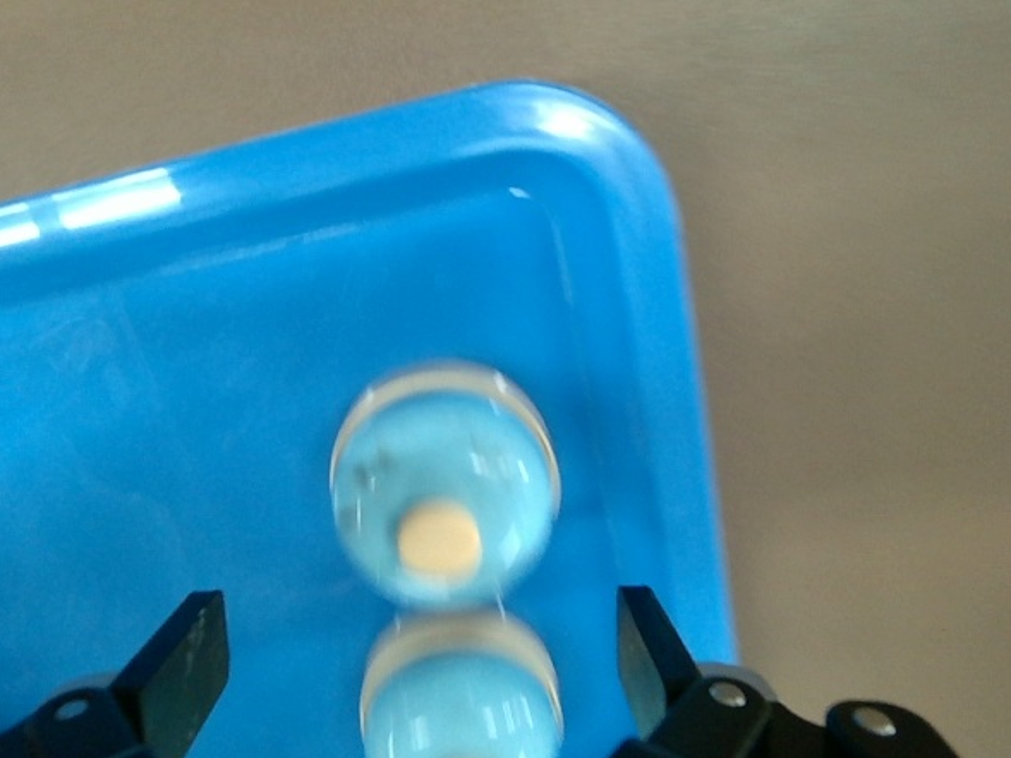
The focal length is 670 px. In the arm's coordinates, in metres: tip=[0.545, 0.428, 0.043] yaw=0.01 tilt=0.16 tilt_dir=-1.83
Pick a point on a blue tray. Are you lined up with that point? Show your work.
Blue tray: at (146, 347)
Going straight down, the gripper lands at: (422, 600)
Error right in the image ~ -0.080 m
Error up in the image ~ 0.055 m
Image right, in the arm's axes = (cos(yaw), sin(yaw)) = (cos(0.01), sin(0.01)) = (1.000, 0.010)
Image up, in the arm's axes = (-sin(yaw), cos(yaw)) = (-0.010, 1.000)
Move = error right * image right + error up * image up = -0.080 * (1.000, 0.010) + 0.055 * (-0.010, 1.000) = (-0.081, 0.054) m
Goal = tip + move = (0.545, 0.428) + (-0.081, 0.054) = (0.464, 0.482) m
Length of the move = sqrt((-0.081)**2 + 0.054**2) = 0.097 m
Lined up (within 0.02 m)? 0.097 >= 0.02, so no
